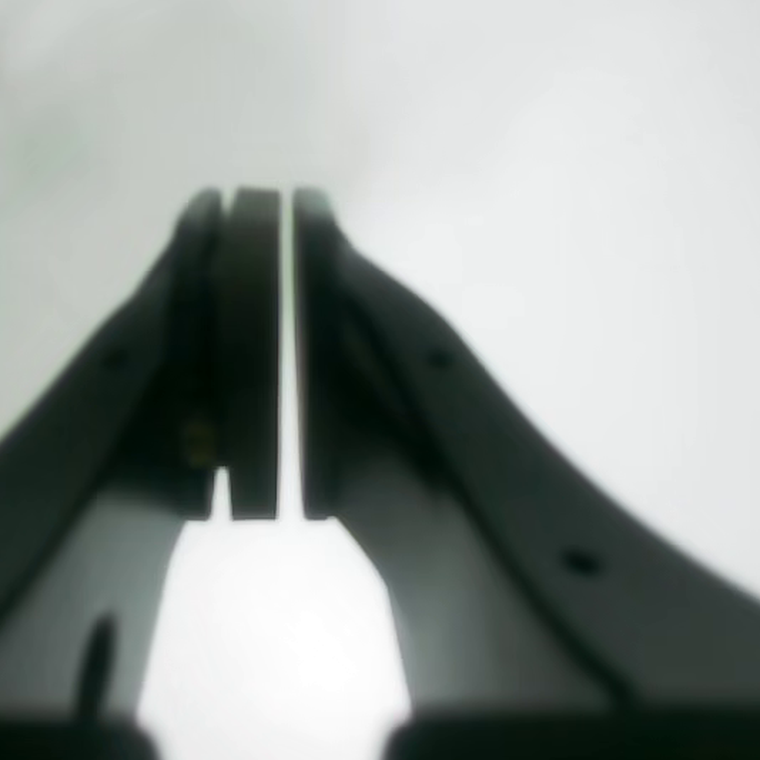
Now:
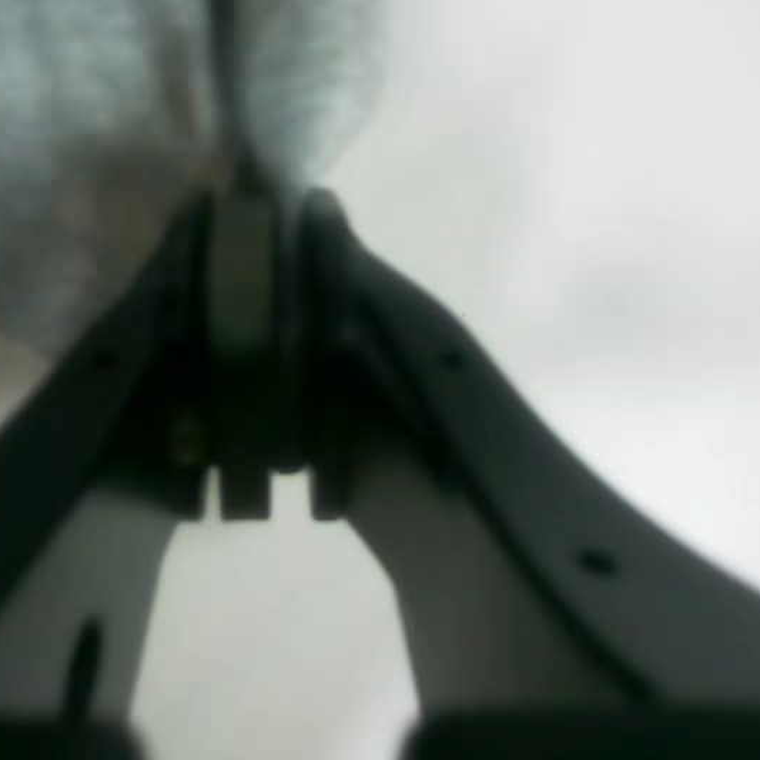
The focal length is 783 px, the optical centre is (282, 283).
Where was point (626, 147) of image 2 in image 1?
[240, 617]
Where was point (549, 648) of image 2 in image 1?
on the gripper
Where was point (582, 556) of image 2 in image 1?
on the gripper
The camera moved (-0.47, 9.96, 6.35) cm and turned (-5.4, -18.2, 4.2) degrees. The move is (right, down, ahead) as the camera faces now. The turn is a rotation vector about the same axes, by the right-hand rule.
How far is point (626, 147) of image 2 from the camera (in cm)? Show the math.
In image 1: (240, 617)
Lens distortion: small
Without the rotation = (240, 617) rotated by (5.4, 18.2, -4.2) degrees = (513, 536)
Parallax in y = 536 - 147 = 389 px
Pixels from centre = 536 - 283 = 253 px
Depth = (focal length * move down - pixels from centre * move ahead) / parallax = (783 * 9.96 - 253 * 6.35) / 389 = (7798.68 - 1606.55) / 389 = 6192.13 / 389 = 15.9 cm
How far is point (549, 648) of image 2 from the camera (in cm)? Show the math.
In image 1: it moves with the camera, so can't triangulate
Depth by eye ≈ 5.6 cm
